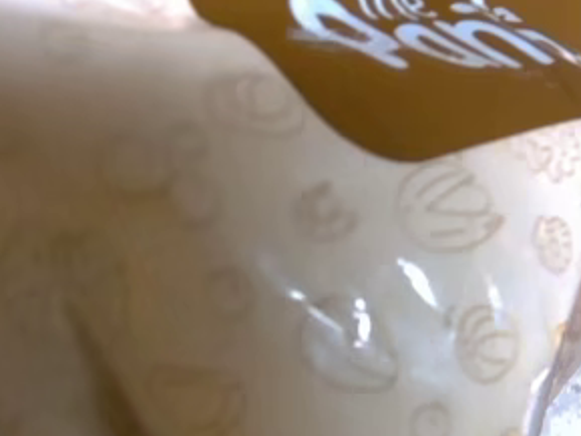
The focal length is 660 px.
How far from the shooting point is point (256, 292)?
2.75 inches

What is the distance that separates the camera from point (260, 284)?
0.229ft

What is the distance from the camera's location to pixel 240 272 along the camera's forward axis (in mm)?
70

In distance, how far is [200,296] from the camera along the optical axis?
0.07m
